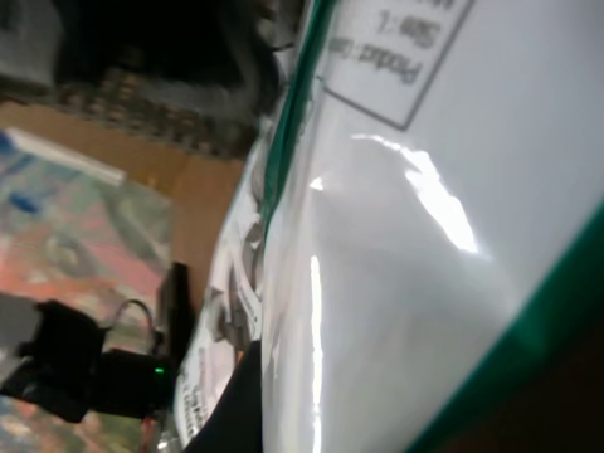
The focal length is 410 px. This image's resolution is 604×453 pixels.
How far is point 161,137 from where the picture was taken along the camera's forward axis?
0.446 metres

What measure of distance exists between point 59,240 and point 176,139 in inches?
25.39

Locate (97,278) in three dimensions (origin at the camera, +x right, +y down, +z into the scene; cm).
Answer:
(-51.4, 13.1, 99.1)

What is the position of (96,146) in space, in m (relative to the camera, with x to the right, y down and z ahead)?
(-0.433, -0.168, 0.828)

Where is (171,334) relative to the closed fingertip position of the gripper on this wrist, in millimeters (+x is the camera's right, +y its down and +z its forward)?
(-145, 91, 371)

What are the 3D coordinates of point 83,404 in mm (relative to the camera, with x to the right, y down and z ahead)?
(-202, 165, 363)

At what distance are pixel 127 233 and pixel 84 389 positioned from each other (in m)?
0.634

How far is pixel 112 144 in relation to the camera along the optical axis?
2.740 feet

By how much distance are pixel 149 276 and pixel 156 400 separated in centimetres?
66.3

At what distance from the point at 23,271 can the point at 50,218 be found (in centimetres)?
16.5

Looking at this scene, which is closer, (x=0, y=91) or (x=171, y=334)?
(x=0, y=91)

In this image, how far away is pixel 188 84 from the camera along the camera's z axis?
14.9 cm

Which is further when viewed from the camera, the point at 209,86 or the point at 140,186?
the point at 140,186

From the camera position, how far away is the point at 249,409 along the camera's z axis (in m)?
0.061

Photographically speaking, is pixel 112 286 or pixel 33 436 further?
pixel 33 436

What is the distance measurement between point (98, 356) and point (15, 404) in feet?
3.425

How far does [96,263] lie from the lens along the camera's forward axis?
3.177ft

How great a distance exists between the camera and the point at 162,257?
100.4 centimetres

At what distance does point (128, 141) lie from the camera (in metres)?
0.843

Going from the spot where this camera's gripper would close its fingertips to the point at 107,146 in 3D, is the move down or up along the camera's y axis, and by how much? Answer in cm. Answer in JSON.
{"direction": "up", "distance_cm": 20.4}

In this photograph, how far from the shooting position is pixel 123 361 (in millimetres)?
409

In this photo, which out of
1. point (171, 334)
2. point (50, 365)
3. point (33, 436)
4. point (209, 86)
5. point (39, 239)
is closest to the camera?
point (209, 86)

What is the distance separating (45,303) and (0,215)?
0.646 m

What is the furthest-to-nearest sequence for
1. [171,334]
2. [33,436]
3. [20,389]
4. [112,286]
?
1. [33,436]
2. [112,286]
3. [171,334]
4. [20,389]

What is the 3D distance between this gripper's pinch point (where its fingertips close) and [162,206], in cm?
90.7

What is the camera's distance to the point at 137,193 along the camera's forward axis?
90.9cm
